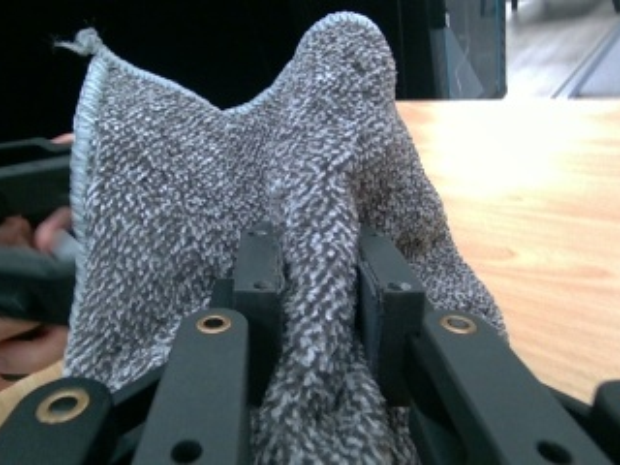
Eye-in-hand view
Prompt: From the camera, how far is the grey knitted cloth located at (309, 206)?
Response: 9.1 cm.

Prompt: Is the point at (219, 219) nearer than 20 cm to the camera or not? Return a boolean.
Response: True

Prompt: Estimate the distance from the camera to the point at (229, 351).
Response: 6.2 cm.

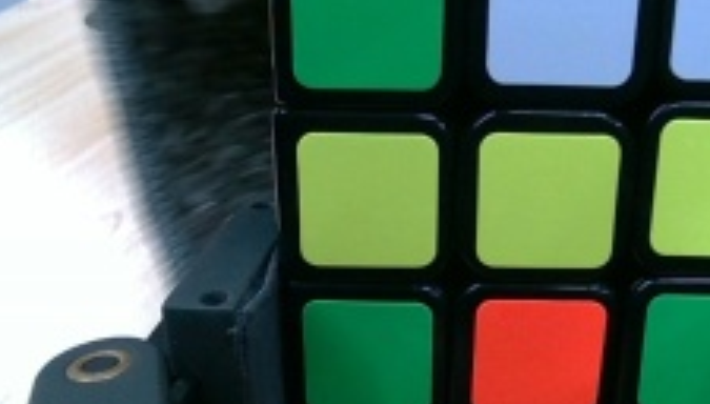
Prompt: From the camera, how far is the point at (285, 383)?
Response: 8.7 cm.

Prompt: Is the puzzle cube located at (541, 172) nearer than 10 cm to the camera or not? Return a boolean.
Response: True

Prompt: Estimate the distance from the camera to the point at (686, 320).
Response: 7.7 cm.

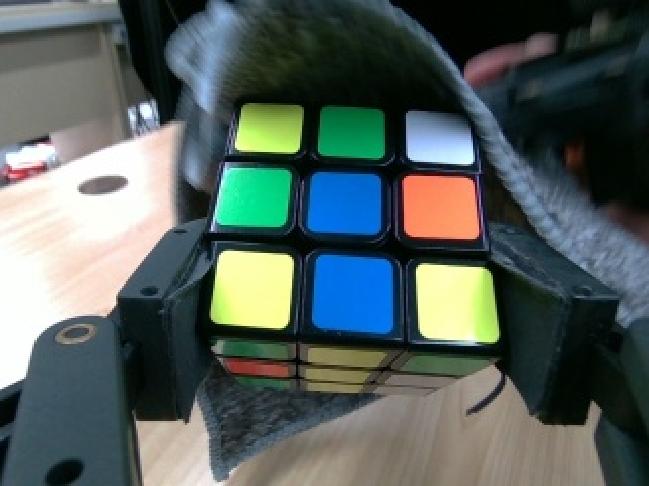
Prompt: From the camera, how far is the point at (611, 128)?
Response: 13.6 cm.

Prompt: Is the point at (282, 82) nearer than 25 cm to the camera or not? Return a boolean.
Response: True

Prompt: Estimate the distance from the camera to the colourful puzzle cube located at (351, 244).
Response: 8.9 cm.

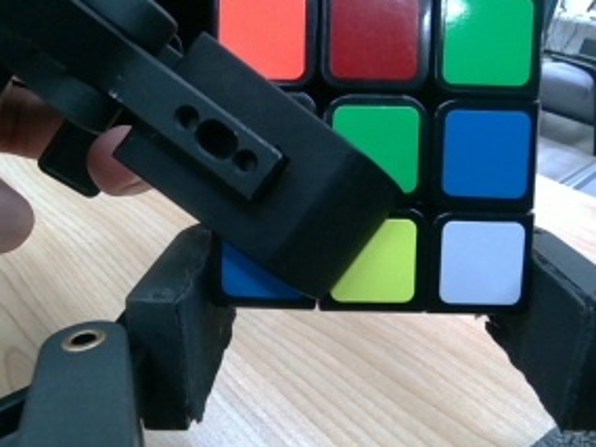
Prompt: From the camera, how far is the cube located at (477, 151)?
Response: 7.4 cm.

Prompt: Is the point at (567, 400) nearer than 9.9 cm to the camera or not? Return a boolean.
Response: True

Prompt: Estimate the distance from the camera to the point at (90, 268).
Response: 25.0 cm.

